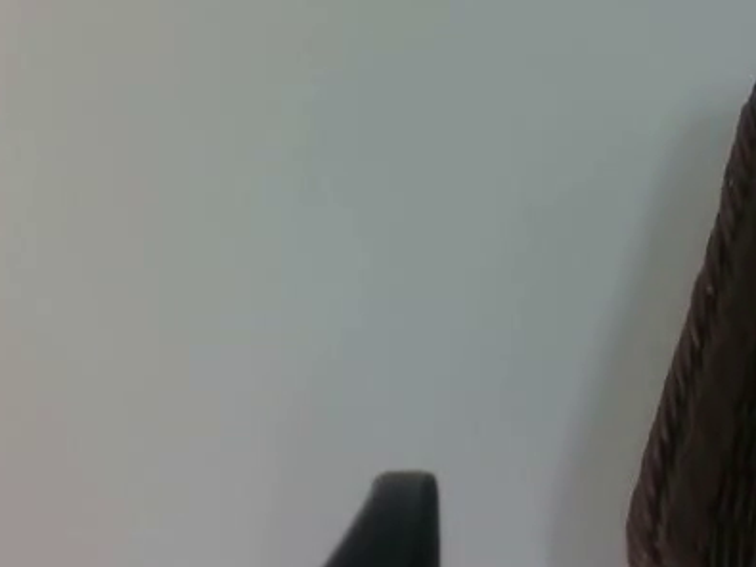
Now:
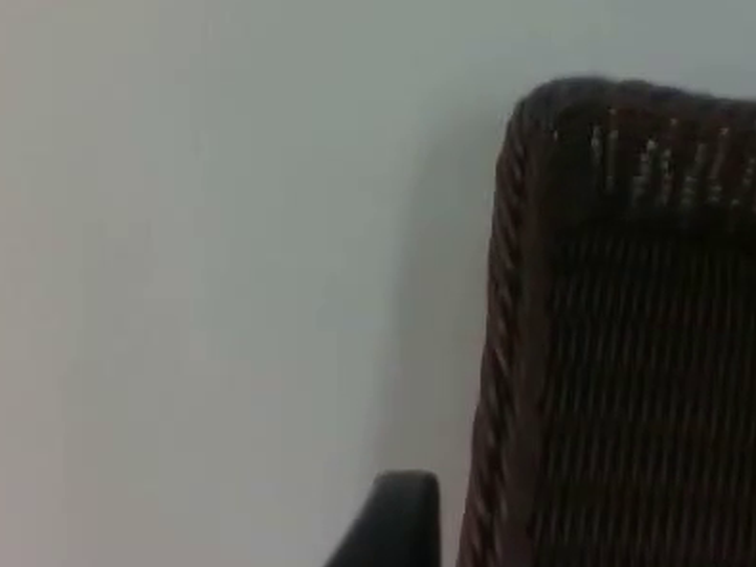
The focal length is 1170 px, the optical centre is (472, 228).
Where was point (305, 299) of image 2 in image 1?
[567, 216]
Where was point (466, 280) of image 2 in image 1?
[704, 223]
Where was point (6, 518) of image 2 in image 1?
[319, 321]
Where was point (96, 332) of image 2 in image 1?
[404, 211]
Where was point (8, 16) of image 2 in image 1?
[374, 0]
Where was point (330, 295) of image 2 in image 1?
[588, 216]
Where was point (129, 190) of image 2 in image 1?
[442, 123]
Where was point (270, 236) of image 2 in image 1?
[546, 169]
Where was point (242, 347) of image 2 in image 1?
[512, 240]
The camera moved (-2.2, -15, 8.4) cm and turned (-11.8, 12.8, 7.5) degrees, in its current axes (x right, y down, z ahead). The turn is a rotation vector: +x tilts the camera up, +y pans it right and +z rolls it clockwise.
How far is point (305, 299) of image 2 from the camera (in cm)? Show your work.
Match in image 1: (567, 216)
Lens distortion: small
Without the rotation = (567, 216) rotated by (11.8, -12.8, -7.5) degrees = (284, -26)
Parallax in y = -26 - 299 = -325 px
Pixels from centre = -26 - 228 = -254 px
Depth = (focal length * move down - pixels from centre * move ahead) / parallax = (1170 * (-15) - (-254) * 8.4) / (-325) = (-17550 - (-2133.6)) / (-325) = -15416.4 / (-325) = 47.4 cm
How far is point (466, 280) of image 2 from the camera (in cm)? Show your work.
Match in image 1: (704, 223)
Lens distortion: small
Without the rotation = (704, 223) rotated by (11.8, -12.8, -7.5) degrees = (423, -33)
Parallax in y = -33 - 280 = -313 px
Pixels from centre = -33 - 228 = -261 px
Depth = (focal length * move down - pixels from centre * move ahead) / parallax = (1170 * (-15) - (-261) * 8.4) / (-313) = (-17550 - (-2192.4)) / (-313) = -15357.6 / (-313) = 49.1 cm
